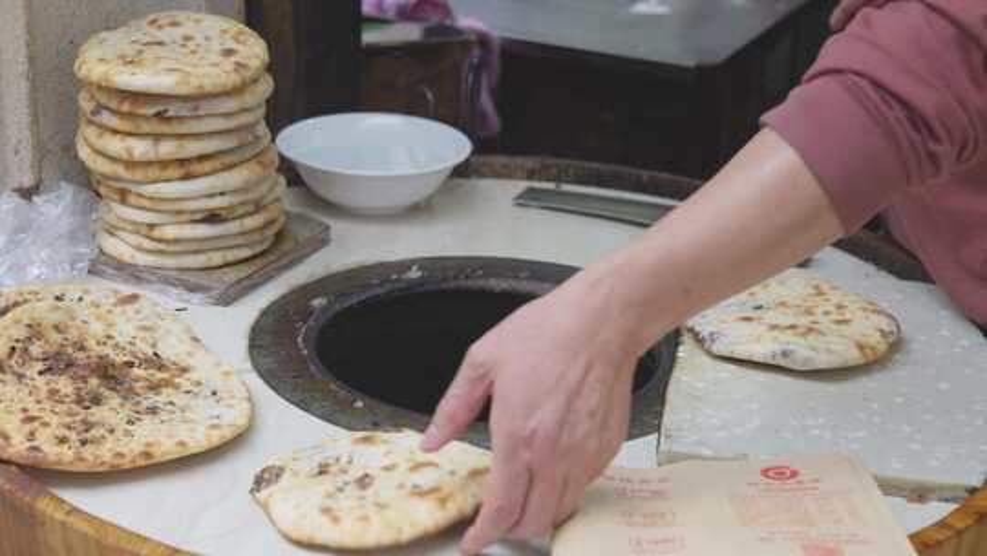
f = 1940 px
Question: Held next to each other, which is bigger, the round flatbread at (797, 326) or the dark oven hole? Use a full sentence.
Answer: Measured along its longest side, the larger of the round flatbread at (797, 326) and the dark oven hole is the dark oven hole.

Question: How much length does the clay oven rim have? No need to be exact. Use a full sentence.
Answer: The real-world length of the clay oven rim comes to approximately 0.3 m.

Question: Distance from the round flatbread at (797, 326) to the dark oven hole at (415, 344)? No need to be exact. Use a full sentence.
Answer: The distance separating the dark oven hole at (415, 344) and the round flatbread at (797, 326) is roughly 0.4 m.

